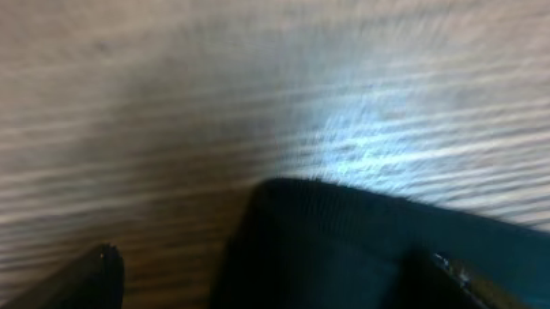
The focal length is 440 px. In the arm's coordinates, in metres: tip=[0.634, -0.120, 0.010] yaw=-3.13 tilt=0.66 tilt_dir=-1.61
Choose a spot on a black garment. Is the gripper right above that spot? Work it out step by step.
Black garment: at (309, 300)
Going straight down, the gripper lands at: (272, 267)
Error right in the image: about 0.008 m
Error up in the image: about -0.007 m
Image right, in the arm's axes = (cos(yaw), sin(yaw)) = (cos(-3.13), sin(-3.13)) = (-1.000, -0.012)
Image up, in the arm's axes = (-sin(yaw), cos(yaw)) = (0.012, -1.000)
Move = error right * image right + error up * image up = 0.008 * (-1.000, -0.012) + (-0.007) * (0.012, -1.000) = (-0.008, 0.007) m
Target = tip + move = (0.634, -0.120) + (-0.008, 0.007) = (0.626, -0.113) m
Distance to move = sqrt((-0.008)^2 + 0.007^2) = 0.011 m
Lined up (within 0.02 m)? 0.011 < 0.02, so yes
